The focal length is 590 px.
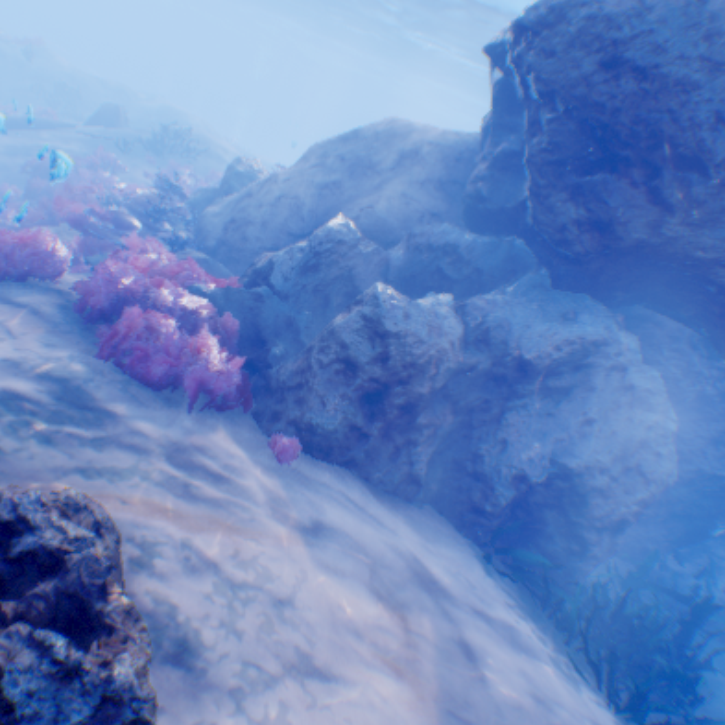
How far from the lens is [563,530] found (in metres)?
9.45

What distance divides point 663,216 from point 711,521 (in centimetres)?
690

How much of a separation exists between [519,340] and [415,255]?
2232 mm

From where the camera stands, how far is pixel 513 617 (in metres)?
7.54

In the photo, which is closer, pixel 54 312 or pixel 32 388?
pixel 32 388

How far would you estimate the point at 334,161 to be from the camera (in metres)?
12.0

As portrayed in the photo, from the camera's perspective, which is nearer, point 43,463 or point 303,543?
point 43,463

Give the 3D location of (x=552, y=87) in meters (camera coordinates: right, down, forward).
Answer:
(2.41, -3.55, 7.51)

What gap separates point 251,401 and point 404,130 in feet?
23.1

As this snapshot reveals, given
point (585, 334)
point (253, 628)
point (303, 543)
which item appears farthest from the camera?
point (585, 334)

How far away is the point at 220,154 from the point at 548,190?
19.2m

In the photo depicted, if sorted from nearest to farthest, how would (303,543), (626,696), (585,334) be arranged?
(303,543) < (626,696) < (585,334)

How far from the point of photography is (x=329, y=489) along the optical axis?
703 cm

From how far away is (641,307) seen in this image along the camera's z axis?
9.95 meters

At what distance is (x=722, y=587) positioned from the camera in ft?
39.1

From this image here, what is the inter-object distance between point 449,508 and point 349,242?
4258 millimetres

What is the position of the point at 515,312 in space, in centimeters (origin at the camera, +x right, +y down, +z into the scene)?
(219, -78, 886)

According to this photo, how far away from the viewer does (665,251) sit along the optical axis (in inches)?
299

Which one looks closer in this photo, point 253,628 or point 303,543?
point 253,628

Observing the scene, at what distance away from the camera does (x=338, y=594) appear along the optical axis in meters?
5.27

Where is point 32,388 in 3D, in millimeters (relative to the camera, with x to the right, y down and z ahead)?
(-3436, 253, 5872)

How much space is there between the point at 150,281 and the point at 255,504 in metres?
4.18

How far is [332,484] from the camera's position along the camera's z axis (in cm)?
727
